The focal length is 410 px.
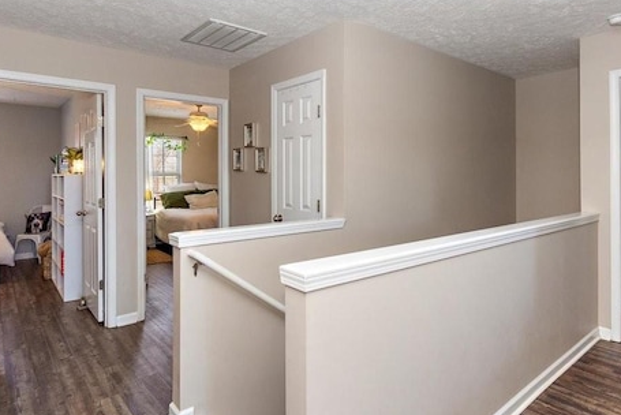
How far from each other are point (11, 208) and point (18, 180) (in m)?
0.43

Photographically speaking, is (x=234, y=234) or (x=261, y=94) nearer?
(x=234, y=234)

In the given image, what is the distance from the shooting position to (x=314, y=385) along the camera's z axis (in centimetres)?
138

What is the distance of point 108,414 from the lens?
2.46m

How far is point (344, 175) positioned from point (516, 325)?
1.42 m

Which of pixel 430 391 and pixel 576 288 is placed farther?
pixel 576 288

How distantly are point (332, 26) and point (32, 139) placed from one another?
6051mm

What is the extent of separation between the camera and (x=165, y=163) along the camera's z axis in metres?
8.72

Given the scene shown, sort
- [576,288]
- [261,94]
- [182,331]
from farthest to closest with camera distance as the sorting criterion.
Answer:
[261,94] > [576,288] > [182,331]

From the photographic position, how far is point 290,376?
4.67ft

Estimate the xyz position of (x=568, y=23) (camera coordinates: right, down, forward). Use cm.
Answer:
(190, -135, 277)

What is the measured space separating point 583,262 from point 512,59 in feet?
6.62

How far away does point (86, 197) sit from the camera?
14.2 feet

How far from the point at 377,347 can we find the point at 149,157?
7960 millimetres

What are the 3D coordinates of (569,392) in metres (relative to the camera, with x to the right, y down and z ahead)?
(1.53, 1.08, 2.38)

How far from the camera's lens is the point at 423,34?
10.1ft

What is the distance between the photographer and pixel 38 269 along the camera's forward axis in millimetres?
5922

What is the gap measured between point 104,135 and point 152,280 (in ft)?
6.92

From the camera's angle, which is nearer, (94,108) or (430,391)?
(430,391)

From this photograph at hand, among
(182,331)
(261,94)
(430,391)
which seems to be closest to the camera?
(430,391)

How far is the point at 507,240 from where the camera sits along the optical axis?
2105 millimetres

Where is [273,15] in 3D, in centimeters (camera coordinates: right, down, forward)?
(-25, -133, 275)

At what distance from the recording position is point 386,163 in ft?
10.3
